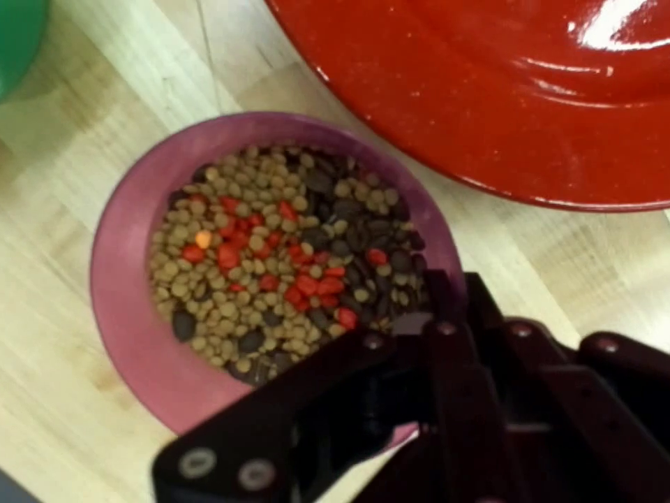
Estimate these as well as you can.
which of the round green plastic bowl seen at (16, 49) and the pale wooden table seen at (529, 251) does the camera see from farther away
the pale wooden table
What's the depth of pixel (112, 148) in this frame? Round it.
19 cm
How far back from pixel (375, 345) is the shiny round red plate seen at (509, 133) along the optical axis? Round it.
5 cm
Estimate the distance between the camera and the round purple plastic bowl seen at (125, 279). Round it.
18 cm
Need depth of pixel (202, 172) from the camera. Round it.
18 cm
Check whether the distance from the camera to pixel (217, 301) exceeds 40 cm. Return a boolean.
false
